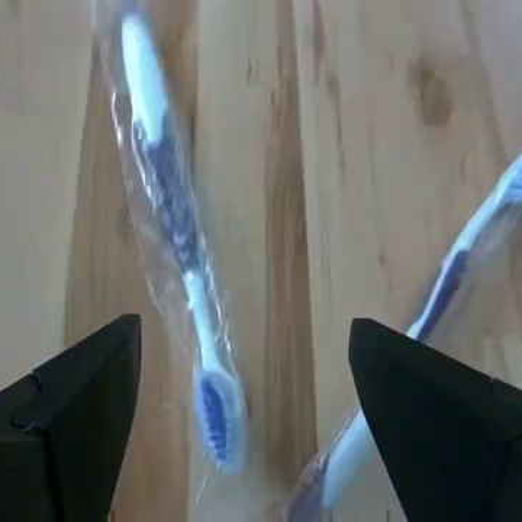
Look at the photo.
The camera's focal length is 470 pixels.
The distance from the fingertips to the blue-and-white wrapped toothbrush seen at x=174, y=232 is 7.6 cm.
